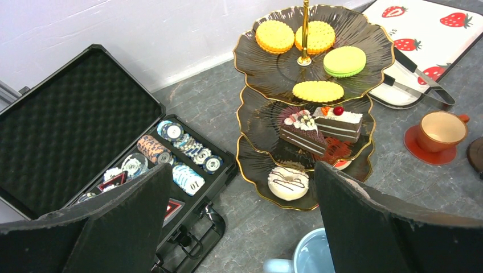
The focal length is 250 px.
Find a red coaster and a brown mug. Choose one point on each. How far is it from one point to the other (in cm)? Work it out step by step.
Red coaster: at (441, 157), depth ≈ 42.6 cm
Brown mug: at (443, 128), depth ≈ 39.7 cm
Offset in the image plane ≈ 5.5 cm
Depth offset = 42.6 − 39.7 = 2.9 cm
Distance = √(offset in the image plane² + depth offset²) = √(5.5² + 2.9²) = 6.2 cm
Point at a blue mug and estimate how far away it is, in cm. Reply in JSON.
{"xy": [311, 261], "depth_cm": 36.3}
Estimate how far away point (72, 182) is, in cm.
49.7
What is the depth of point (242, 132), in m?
0.36
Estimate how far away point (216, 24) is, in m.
0.63
